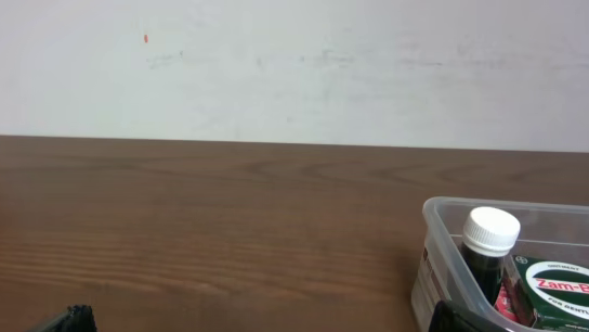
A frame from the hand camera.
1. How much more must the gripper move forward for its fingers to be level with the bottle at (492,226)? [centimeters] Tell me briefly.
Around 12.0 cm forward.
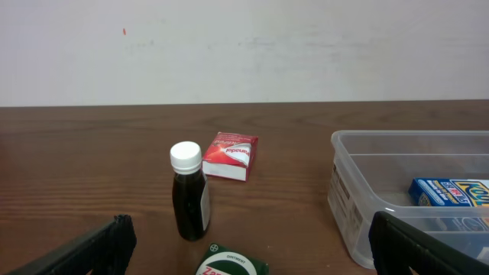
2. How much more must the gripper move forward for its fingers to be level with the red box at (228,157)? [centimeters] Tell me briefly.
Around 24.5 cm forward.
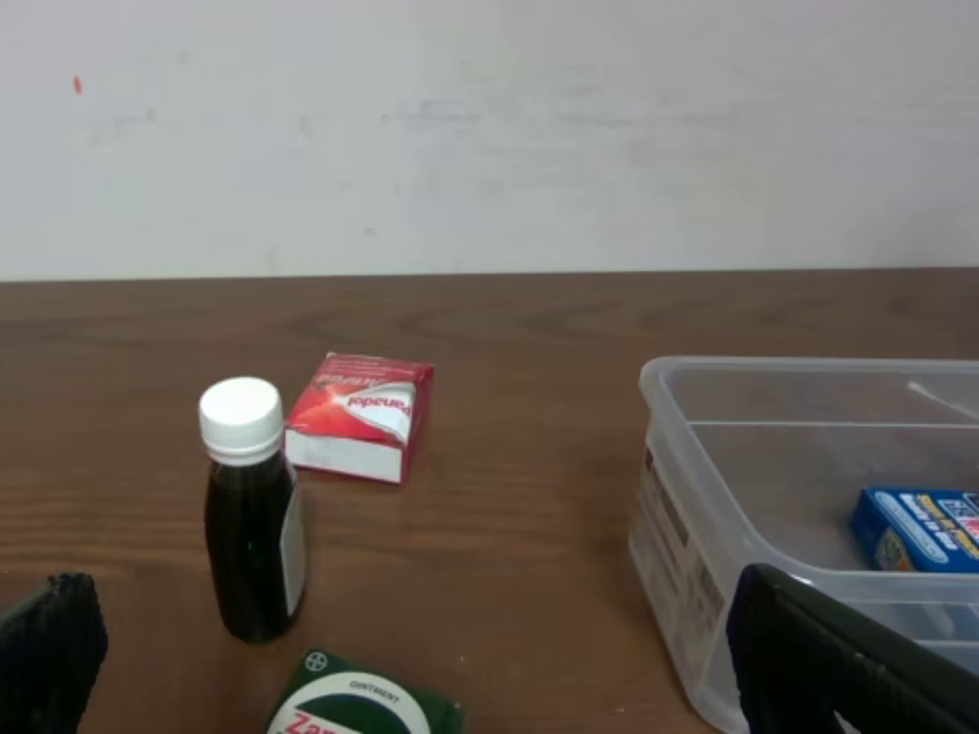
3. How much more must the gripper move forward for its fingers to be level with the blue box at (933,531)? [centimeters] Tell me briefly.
Around 16.3 cm forward.
